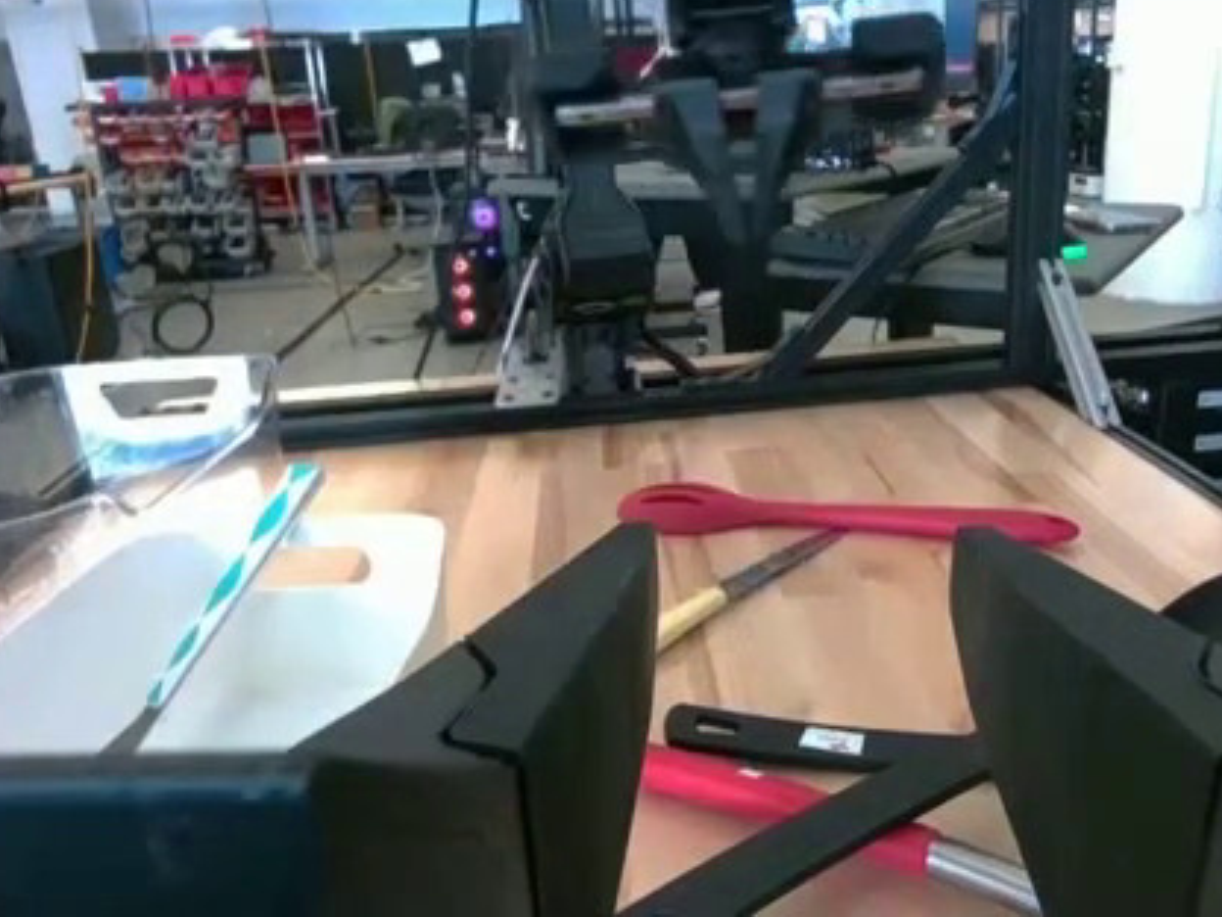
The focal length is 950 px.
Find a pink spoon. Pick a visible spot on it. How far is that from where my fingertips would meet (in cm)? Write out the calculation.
Where the fingertips would meet: at (807, 563), depth ~ 11.0 cm
Pink spoon: at (682, 506), depth ~ 45.4 cm
Forward = object depth - fingertip depth = 45.4 - 11.0 = 34.4 cm
Right of the fingertips ~ -2.7 cm
Down from the fingertips ~ 3.3 cm
Total distance = sqrt(forward**2 + right**2 + down**2) = sqrt(34.4**2 + (-2.7)**2 + 3.3**2) = 34.7 cm
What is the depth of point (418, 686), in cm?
6.8
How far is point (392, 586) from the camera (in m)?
0.400
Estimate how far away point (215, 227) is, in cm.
381.6
